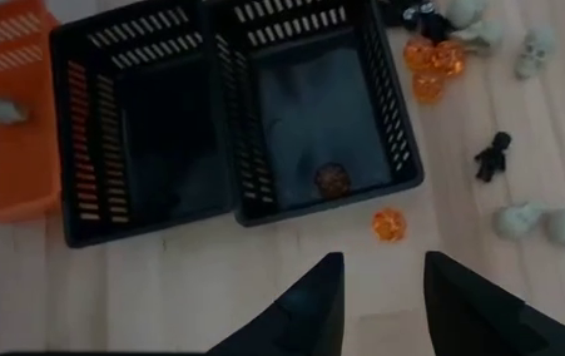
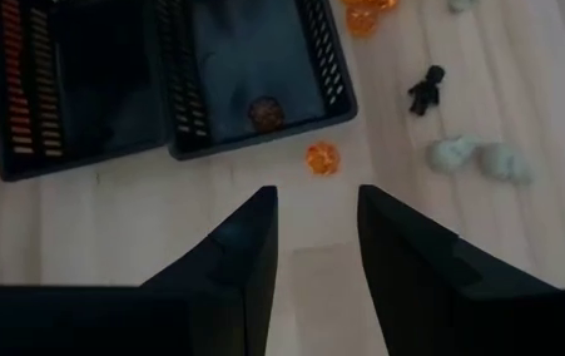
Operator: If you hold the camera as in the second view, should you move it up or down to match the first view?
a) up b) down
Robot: a
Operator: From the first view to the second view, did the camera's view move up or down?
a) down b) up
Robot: a
